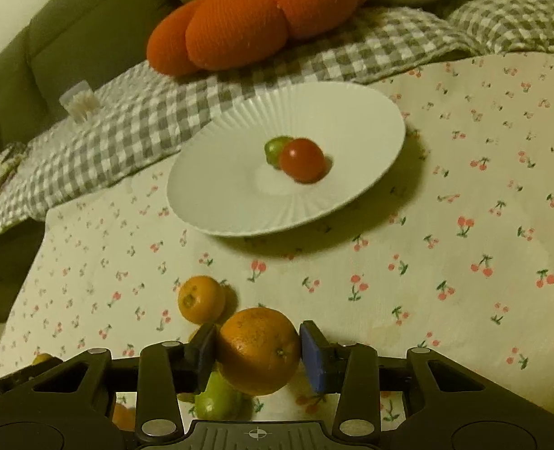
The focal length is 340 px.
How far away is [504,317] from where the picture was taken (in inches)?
6.03

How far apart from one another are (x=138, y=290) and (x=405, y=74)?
36.0 cm

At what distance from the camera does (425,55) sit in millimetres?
333

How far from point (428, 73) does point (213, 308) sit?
32.7 centimetres

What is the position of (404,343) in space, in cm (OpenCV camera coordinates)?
(7.2, 6.5, 17.0)

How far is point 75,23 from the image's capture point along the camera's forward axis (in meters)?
0.78

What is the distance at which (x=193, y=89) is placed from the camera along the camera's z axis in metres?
0.43

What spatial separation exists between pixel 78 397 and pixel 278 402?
14.0 cm

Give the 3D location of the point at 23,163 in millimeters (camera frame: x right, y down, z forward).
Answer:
(-730, -193, 769)

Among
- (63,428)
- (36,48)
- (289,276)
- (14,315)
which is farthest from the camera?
(36,48)

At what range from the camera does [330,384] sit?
9.0 centimetres

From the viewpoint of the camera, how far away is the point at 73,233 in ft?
1.38

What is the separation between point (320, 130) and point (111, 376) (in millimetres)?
291

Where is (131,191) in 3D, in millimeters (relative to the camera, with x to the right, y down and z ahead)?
(-194, -47, 423)

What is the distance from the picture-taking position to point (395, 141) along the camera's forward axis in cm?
23.5

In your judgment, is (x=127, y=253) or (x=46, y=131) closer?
(x=127, y=253)

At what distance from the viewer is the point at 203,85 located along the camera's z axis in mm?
423

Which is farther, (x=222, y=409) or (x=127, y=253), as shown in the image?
(x=127, y=253)

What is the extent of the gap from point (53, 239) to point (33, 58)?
0.89m

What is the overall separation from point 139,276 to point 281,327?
8.64 inches

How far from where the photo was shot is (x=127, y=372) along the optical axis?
0.08 metres

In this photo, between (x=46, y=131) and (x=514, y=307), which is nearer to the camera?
(x=514, y=307)

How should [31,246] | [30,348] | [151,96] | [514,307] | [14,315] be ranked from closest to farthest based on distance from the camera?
[514,307] < [30,348] < [14,315] < [151,96] < [31,246]
